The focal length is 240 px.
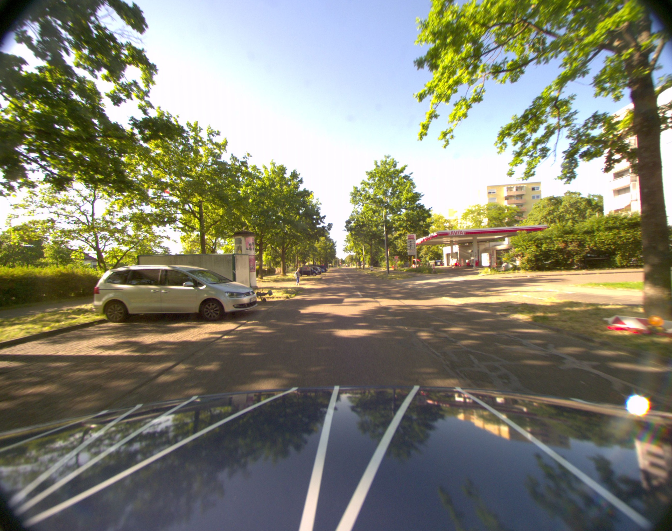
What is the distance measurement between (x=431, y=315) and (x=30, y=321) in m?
13.7

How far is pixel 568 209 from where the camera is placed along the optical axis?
2170 inches

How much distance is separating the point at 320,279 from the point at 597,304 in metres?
24.6

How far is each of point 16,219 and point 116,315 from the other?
1517 centimetres

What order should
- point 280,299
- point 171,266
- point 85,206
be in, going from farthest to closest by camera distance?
point 85,206 > point 280,299 > point 171,266

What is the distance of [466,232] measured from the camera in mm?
31002

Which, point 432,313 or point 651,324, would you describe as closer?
point 651,324

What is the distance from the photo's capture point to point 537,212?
175 feet

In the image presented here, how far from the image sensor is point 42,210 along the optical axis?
47.4ft

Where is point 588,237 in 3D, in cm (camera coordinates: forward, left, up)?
(1905, -2025, 251)

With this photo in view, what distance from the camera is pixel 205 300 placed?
22.9 feet

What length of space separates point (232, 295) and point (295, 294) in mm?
6446

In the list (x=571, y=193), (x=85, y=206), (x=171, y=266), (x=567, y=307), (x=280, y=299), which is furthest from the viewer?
(x=571, y=193)

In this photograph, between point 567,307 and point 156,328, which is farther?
point 567,307

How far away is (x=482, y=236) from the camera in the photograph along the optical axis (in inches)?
1450

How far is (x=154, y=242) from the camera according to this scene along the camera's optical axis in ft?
61.7

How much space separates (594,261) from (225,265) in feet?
91.1

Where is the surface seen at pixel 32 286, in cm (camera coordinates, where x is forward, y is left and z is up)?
(1291, 1670, -99)

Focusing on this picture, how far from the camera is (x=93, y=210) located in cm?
1638

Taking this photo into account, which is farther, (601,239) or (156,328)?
(601,239)

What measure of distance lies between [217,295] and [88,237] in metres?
14.1

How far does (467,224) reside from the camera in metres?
70.9

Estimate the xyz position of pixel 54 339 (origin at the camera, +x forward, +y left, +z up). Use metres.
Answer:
(6.00, 7.18, -1.80)
